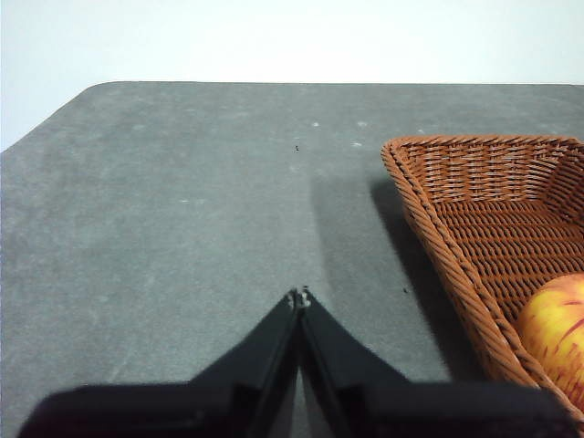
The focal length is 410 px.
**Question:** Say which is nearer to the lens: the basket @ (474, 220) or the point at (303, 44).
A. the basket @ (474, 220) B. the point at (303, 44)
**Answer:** A

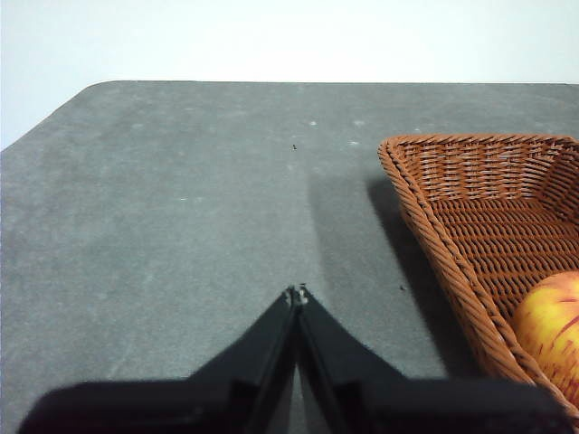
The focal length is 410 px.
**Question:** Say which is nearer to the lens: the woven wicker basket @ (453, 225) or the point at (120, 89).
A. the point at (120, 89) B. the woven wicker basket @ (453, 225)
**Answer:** B

